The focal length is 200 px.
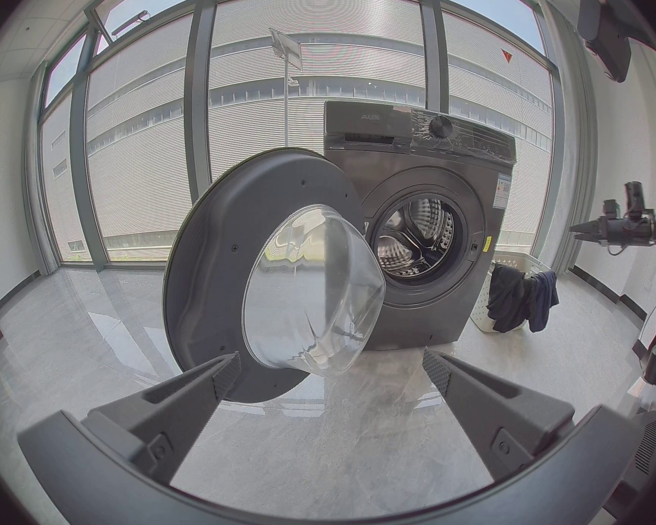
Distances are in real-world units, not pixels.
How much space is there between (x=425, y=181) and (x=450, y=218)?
0.154m

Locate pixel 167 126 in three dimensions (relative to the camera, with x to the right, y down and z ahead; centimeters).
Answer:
(-110.4, -93.3, 92.4)

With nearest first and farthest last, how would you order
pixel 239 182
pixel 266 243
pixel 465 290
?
pixel 239 182 < pixel 266 243 < pixel 465 290

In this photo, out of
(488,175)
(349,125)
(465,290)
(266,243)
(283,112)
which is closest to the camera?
(266,243)

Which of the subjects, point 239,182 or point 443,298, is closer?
point 239,182

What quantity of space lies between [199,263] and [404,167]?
19.18 inches

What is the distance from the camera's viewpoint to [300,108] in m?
0.969

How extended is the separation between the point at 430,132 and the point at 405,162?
10.4cm

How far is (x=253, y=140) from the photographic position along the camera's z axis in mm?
1053

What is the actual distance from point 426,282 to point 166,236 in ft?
5.903

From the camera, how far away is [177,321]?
170 mm

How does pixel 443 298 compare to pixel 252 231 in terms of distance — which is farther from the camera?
pixel 443 298

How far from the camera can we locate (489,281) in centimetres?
72.2

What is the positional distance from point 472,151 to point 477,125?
0.085 metres

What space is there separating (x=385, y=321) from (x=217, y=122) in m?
1.475

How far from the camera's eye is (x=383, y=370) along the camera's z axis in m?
0.680

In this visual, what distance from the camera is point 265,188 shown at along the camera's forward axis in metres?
0.208

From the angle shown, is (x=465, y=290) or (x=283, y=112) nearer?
(x=465, y=290)

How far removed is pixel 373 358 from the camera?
0.735 m

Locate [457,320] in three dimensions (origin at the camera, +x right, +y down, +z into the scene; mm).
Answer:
(518, 236, 688)

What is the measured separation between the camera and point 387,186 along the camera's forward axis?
18.60 inches

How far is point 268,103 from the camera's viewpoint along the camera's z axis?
950 millimetres

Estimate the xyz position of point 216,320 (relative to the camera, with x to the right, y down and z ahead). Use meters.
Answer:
(-0.123, 0.065, 0.194)
